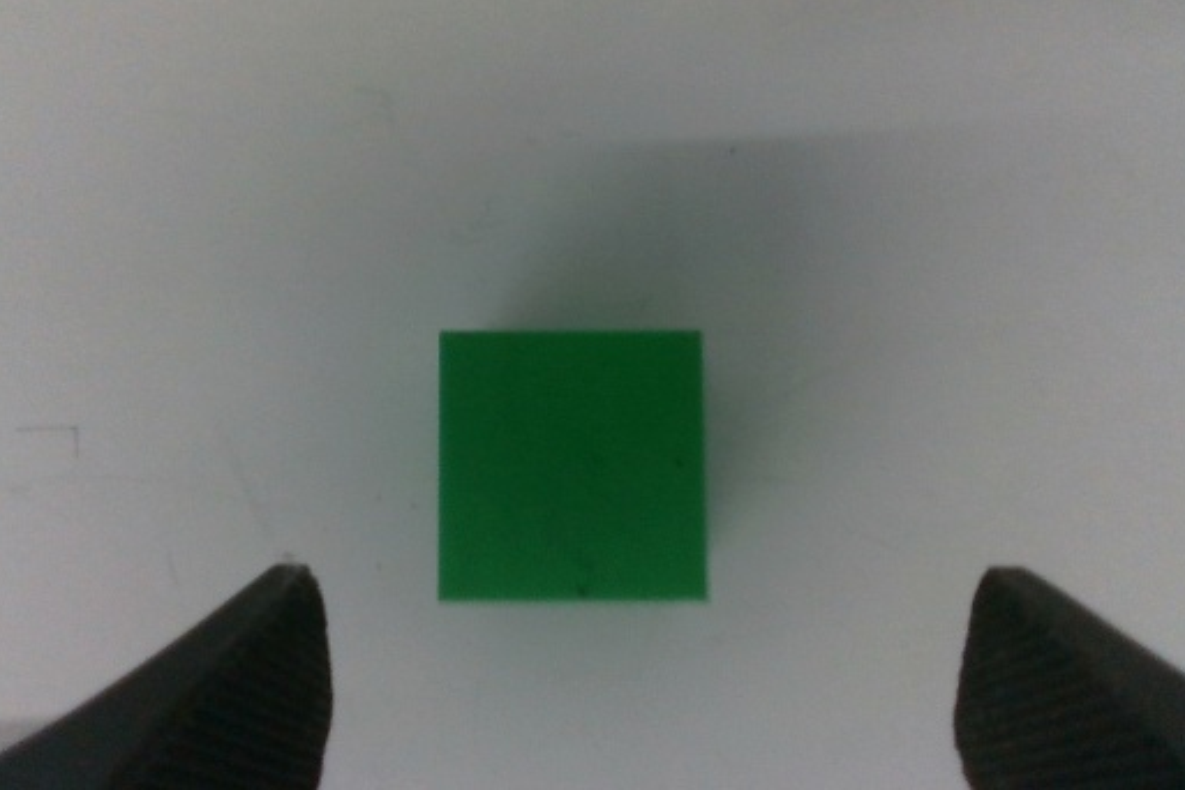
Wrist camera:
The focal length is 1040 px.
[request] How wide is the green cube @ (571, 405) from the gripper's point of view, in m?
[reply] 0.047 meters.
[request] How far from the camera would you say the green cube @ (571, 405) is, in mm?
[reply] 189 millimeters.
